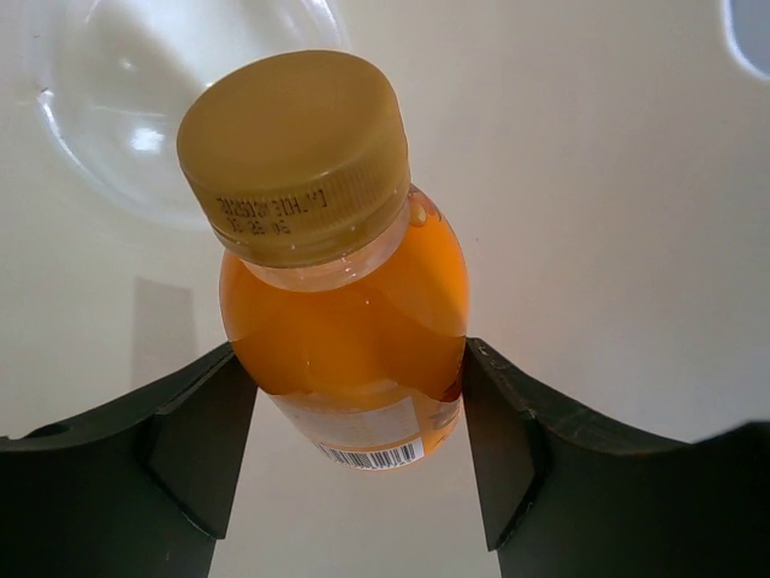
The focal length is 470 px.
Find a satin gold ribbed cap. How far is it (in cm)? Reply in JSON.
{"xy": [292, 145], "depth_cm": 7.9}
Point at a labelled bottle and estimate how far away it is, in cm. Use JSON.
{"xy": [343, 282], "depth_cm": 9.9}
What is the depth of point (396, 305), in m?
0.105
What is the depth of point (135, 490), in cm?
7.4
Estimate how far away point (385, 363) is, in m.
0.110
